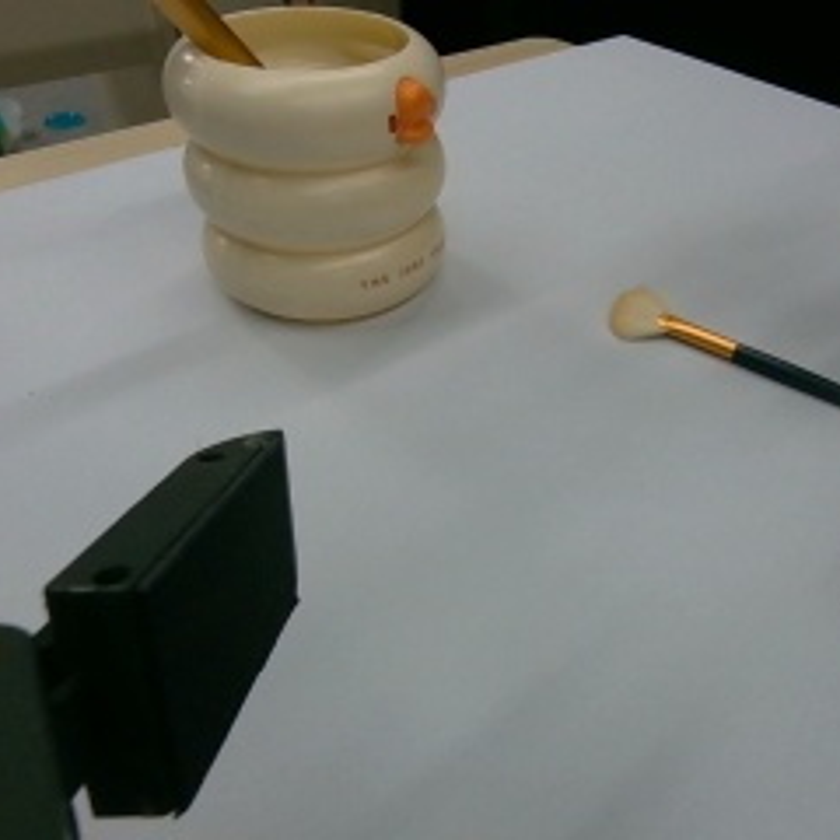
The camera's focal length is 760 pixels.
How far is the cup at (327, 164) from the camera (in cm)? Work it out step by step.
Actual size: about 9.7 cm
Endpoints: (183, 164), (442, 164)
Size in the image = 442 - 183 = 259 px
Distance from the camera = focal length * actual size / size in the image = 760 * 9.7 / 259 = 28.5 cm
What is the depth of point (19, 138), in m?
1.98
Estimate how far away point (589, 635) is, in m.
0.21
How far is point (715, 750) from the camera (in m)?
0.19
